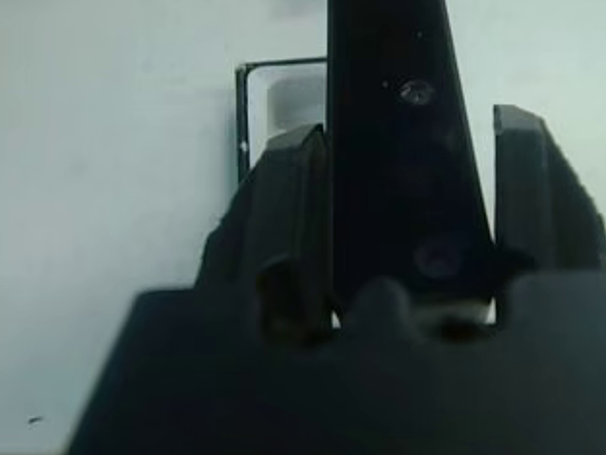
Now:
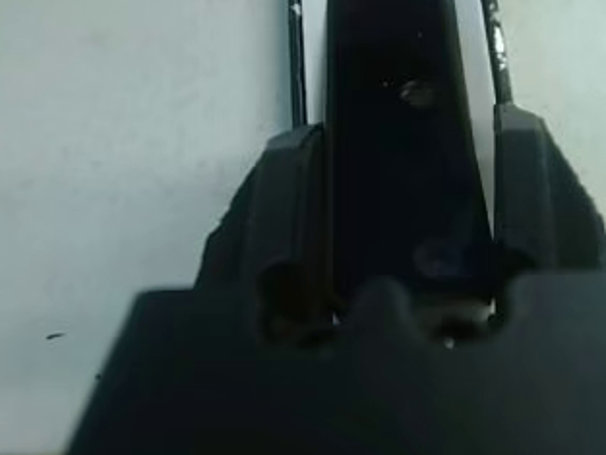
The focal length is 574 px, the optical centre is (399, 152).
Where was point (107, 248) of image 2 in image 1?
[81, 343]
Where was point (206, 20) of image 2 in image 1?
[168, 151]
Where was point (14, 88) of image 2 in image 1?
[3, 210]
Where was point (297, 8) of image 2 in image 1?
[244, 146]
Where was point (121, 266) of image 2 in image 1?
[93, 357]
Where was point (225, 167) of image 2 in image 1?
[183, 270]
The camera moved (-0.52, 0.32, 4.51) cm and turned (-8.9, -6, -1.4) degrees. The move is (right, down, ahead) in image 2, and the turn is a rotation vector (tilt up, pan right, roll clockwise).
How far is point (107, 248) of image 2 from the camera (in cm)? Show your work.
Match in image 1: (81, 343)
Lens distortion: small
With the camera's turn undone = (81, 343) rotated by (8.9, 6, 1.4) degrees = (162, 235)
Disparity in x = 162 - 107 = 55 px
Pixels from centre = 162 - 399 = -237 px
Depth = (focal length * move right - pixels from centre * move ahead) / disparity = (574 * (-0.52) - (-237) * 4.51) / 55 = (-298.48 - (-1068.87)) / 55 = 770.39 / 55 = 14.0 cm
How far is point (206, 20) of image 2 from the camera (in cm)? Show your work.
Match in image 1: (168, 151)
Lens distortion: small
With the camera's turn undone = (168, 151) rotated by (8.9, 6, 1.4) degrees = (234, 58)
Disparity in y = 58 - 20 = 38 px
Pixels from centre = 58 - 152 = -94 px
Depth = (focal length * move down - pixels from centre * move ahead) / disparity = (574 * 0.32 - (-94) * 4.51) / 38 = (183.68 - (-423.94)) / 38 = 607.62 / 38 = 16.0 cm
